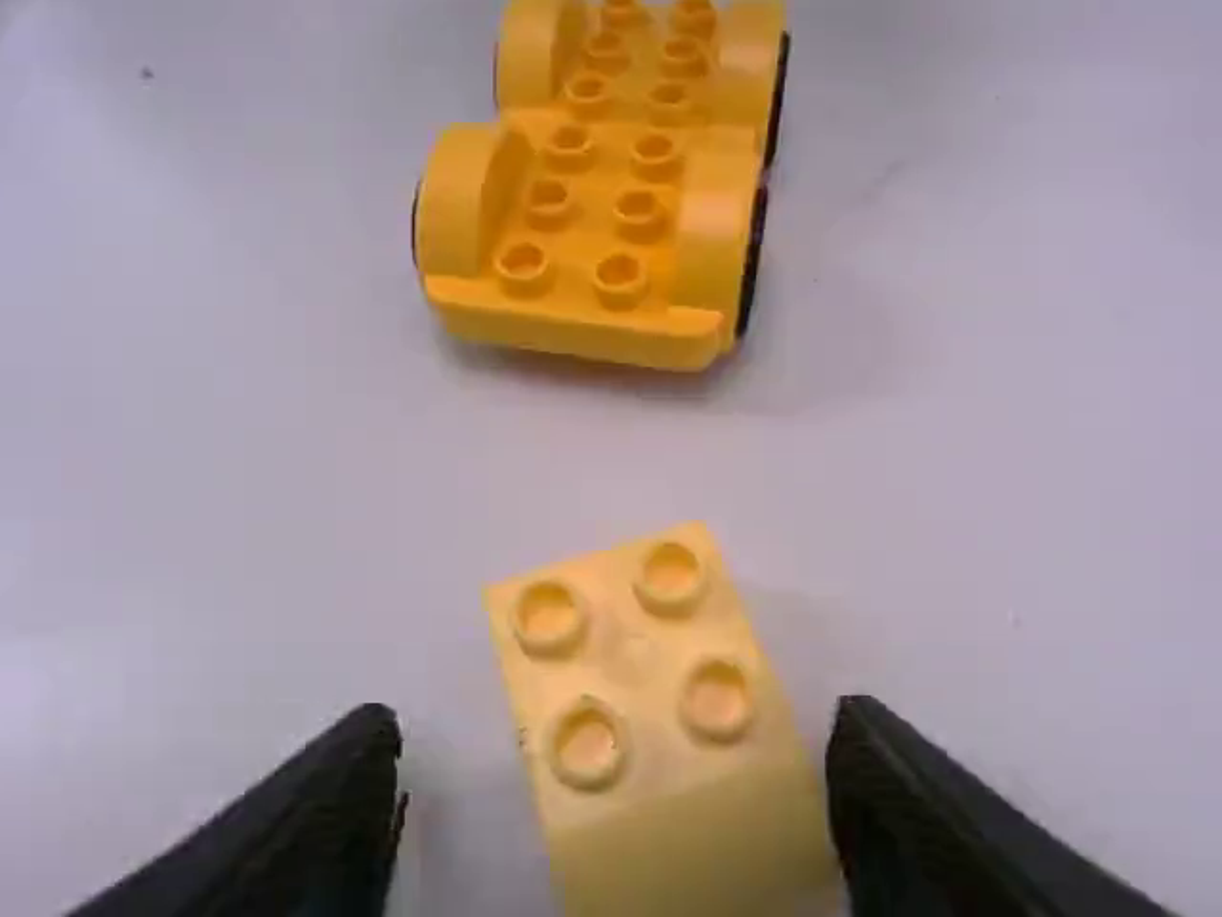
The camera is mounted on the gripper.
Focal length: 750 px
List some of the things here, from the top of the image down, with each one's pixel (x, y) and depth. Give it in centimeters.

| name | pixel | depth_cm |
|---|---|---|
| orange toy car base | [613, 209] | 12.7 |
| light yellow toy block | [671, 774] | 8.3 |

